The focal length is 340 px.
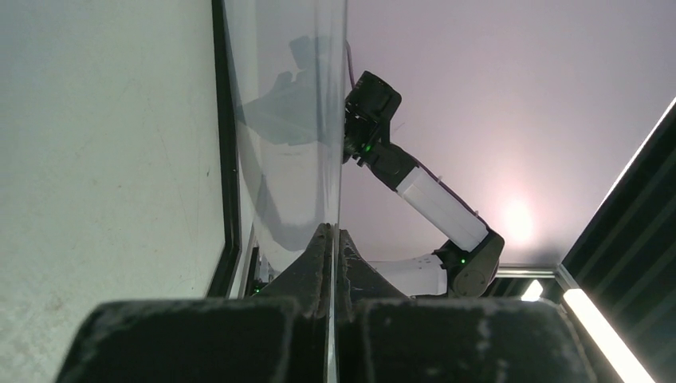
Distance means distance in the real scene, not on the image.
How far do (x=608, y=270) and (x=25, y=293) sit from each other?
255.7 centimetres

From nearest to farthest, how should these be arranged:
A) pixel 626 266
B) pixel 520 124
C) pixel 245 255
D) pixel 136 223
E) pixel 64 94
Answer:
1. pixel 64 94
2. pixel 136 223
3. pixel 245 255
4. pixel 520 124
5. pixel 626 266

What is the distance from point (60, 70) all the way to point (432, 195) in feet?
1.608

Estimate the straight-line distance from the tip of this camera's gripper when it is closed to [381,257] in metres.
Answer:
0.887

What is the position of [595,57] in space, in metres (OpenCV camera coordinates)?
(0.535, -0.284, 0.709)

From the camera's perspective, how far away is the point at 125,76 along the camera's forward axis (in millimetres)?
159

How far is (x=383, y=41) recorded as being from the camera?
2.156ft

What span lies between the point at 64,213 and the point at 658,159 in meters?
2.343

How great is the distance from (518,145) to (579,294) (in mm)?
502

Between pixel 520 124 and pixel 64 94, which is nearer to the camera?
pixel 64 94

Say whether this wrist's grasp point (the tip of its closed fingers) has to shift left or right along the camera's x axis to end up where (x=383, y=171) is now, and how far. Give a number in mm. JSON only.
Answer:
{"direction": "right", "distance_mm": 66}

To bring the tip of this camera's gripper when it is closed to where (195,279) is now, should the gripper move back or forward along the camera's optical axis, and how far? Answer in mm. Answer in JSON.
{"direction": "forward", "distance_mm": 137}

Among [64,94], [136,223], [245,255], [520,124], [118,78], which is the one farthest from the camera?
[520,124]

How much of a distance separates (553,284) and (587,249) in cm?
127.2

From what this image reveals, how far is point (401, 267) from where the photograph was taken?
0.597m

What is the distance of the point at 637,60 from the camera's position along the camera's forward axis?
0.721 metres

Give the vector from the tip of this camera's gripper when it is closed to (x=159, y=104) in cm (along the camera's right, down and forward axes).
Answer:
(-10.4, -7.0, 5.0)

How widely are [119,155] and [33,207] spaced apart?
0.182 feet

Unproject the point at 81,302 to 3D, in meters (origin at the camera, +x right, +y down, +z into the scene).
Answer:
(-0.101, 0.043, 0.133)

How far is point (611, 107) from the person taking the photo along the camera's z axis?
78.1 cm

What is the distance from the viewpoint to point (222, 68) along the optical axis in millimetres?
336

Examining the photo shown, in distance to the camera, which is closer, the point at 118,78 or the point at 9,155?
the point at 9,155

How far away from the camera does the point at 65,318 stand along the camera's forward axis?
0.124 m

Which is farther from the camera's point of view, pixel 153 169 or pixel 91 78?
pixel 153 169

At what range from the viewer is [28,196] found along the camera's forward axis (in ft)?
0.343

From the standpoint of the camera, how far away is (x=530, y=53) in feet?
2.276

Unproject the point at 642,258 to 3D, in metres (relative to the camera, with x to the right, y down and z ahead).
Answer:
(1.601, 0.344, 1.795)
